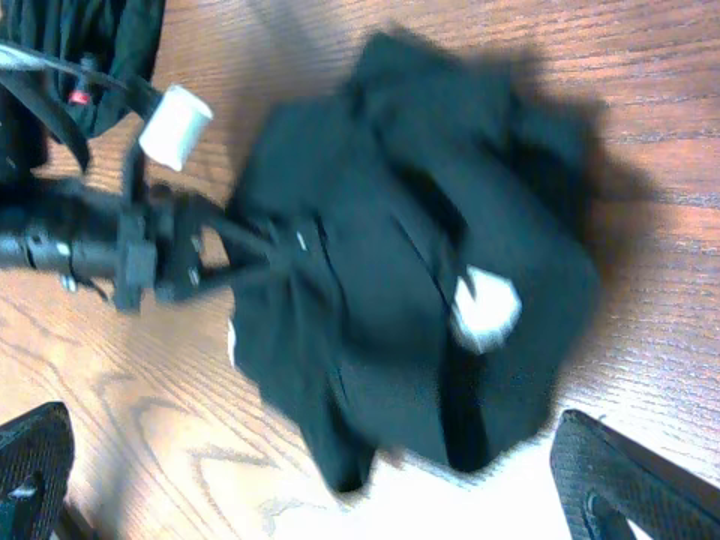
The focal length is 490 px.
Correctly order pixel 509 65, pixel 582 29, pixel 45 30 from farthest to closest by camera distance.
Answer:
pixel 45 30 > pixel 509 65 > pixel 582 29

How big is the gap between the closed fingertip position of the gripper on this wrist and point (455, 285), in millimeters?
140

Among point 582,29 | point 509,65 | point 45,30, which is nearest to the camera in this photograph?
point 582,29

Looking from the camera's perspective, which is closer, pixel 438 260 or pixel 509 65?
pixel 438 260

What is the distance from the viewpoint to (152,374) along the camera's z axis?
46.5cm

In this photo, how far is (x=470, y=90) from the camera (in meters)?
0.228

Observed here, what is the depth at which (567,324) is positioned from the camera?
0.721ft

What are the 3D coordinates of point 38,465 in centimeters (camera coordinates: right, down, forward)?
(-5.6, 3.4, 8.0)

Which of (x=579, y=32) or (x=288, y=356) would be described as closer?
(x=579, y=32)

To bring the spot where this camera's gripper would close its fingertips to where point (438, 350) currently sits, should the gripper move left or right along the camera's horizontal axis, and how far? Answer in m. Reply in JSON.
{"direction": "right", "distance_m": 0.045}

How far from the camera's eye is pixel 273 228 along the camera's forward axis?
0.302 m

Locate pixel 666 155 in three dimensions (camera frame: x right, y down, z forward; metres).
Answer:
(0.130, -0.049, 0.218)

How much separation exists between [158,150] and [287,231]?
88mm

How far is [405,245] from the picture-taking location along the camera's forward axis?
232 mm

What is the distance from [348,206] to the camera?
250 mm

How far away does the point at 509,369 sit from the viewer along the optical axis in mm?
228

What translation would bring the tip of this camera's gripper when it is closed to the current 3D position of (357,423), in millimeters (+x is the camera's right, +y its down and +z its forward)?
(8, 45, 158)

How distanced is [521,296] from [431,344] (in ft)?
0.148

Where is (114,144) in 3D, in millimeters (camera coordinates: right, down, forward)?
(-292, -149, 553)

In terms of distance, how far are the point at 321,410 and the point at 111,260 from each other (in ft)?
0.500

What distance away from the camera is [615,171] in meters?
0.229

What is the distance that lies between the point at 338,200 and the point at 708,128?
16.1 centimetres

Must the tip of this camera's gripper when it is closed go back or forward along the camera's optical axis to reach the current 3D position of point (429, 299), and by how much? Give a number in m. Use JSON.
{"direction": "forward", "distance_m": 0.134}

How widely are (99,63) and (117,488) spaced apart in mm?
454

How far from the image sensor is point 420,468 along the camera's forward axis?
279 mm

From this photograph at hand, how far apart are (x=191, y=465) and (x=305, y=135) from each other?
307 mm

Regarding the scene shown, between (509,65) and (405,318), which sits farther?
(509,65)
